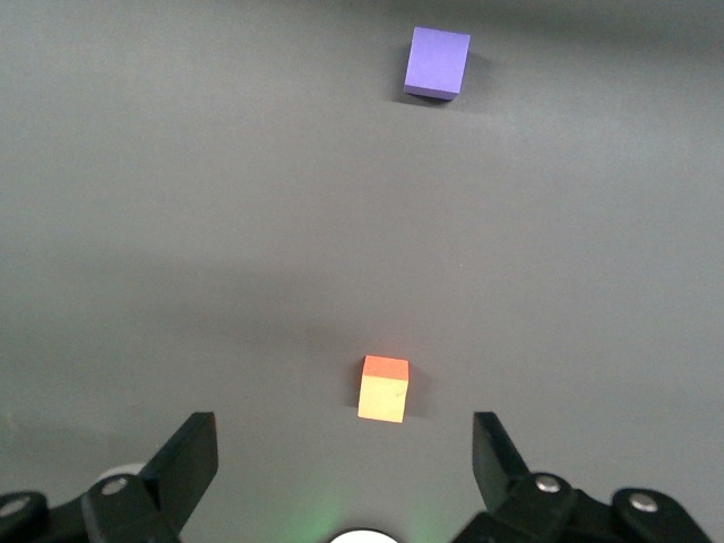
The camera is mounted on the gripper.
Can you tell whether the orange block @ [384, 388] is broader than 80 millimeters? Answer yes or no. No.
Could you estimate how far the orange block @ [384, 388] is from the camera? 574 millimeters.
What's the depth of the purple block @ [438, 65] in this frame? 478 millimeters.
